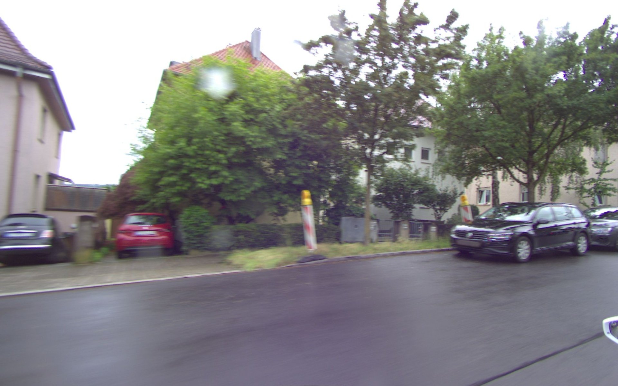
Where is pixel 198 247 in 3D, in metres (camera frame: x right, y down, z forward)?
(-3.74, 1.66, 10.54)

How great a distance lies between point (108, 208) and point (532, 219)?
1508 cm

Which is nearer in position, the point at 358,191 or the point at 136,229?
the point at 136,229

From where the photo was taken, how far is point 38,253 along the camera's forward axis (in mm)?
9069

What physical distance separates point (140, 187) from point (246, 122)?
5.56 metres

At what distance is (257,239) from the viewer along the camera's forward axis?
11.4 m

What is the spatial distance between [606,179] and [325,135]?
24.3m

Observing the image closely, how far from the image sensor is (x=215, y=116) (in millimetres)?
10876

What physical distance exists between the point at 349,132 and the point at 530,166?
895 cm

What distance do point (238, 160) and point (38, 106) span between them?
32.4 feet

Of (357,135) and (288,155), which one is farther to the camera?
(288,155)

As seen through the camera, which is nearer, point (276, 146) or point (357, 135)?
point (357, 135)

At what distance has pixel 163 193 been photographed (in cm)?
1066

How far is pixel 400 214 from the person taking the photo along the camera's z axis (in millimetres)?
17567

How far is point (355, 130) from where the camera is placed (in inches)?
364

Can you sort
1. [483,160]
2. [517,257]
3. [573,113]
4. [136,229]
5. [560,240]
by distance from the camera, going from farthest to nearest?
[483,160] → [573,113] → [136,229] → [560,240] → [517,257]

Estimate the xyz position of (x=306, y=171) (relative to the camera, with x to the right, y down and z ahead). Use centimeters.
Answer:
(-18, -86, 1174)

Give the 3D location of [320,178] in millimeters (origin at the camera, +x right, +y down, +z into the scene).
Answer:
(365, -653, 12582)

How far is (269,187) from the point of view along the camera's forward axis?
1194 cm

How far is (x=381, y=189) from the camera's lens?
18.2m

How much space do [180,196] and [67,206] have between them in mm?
10540

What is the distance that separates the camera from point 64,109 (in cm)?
1772

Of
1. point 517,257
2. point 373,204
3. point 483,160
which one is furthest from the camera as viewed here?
point 373,204
